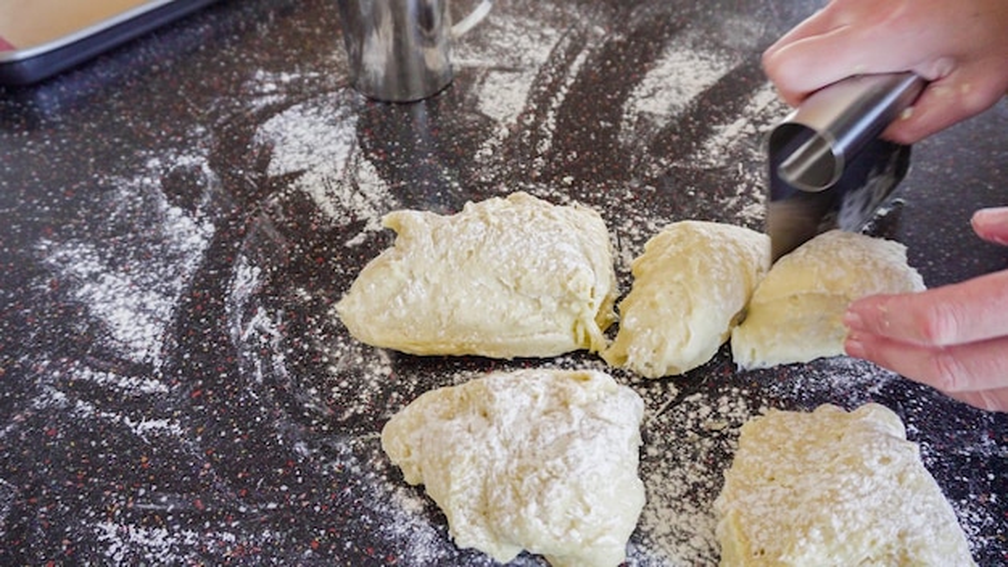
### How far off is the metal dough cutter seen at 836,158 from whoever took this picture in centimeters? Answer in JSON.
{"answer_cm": 62.1}

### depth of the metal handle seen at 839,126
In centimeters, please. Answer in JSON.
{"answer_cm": 60.9}

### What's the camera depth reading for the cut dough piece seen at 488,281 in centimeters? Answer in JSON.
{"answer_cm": 67.3}

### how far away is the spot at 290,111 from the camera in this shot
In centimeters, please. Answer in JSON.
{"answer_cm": 86.6}

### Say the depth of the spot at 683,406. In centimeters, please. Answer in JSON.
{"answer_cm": 66.0}

